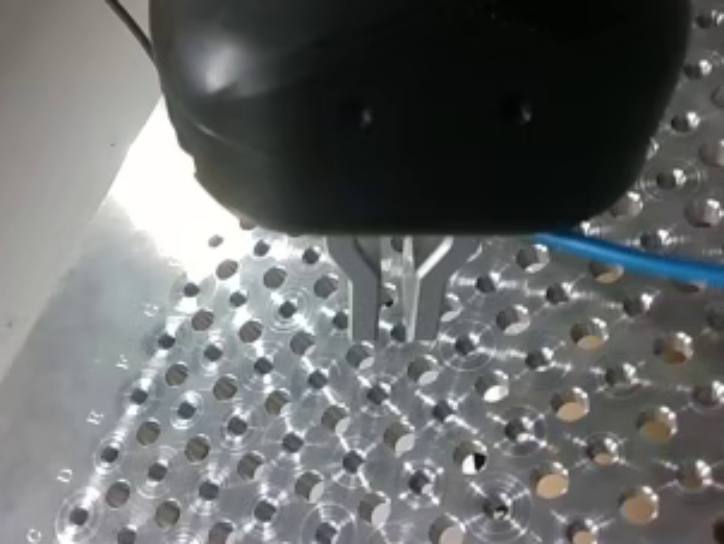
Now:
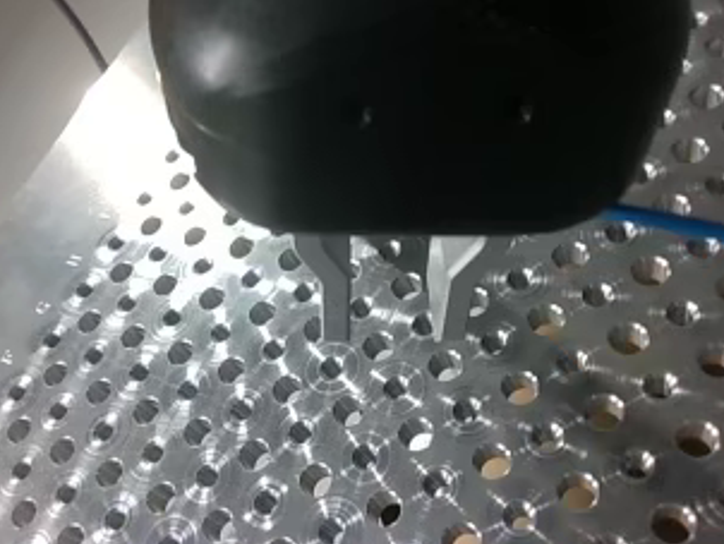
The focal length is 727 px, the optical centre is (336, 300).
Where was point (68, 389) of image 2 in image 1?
[192, 388]
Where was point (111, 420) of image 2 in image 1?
[243, 415]
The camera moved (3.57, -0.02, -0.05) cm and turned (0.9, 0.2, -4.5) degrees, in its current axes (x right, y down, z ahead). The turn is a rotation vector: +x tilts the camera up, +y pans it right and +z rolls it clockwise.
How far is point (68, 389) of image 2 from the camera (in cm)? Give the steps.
Match in image 1: (192, 388)
Lens distortion: small
With the camera's turn undone = (192, 388) rotated by (-0.9, -0.2, 4.5) degrees = (182, 388)
Disparity in x = 182 - 68 = 114 px
Pixels from centre = 182 - 336 = -154 px
Depth = (focal length * move right - pixels from centre * move ahead) / disparity = (727 * 3.57 - (-154) * (-0.05)) / 114 = (2595.39 - 7.7) / 114 = 2587.69 / 114 = 22.7 cm
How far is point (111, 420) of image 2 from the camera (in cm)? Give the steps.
Match in image 1: (243, 415)
Lens distortion: small
With the camera's turn undone = (243, 415) rotated by (-0.9, -0.2, 4.5) degrees = (231, 419)
Disparity in x = 231 - 111 = 120 px
Pixels from centre = 231 - 336 = -105 px
Depth = (focal length * move right - pixels from centre * move ahead) / disparity = (727 * 3.57 - (-105) * (-0.05)) / 120 = (2595.39 - 5.25) / 120 = 2590.14 / 120 = 21.6 cm
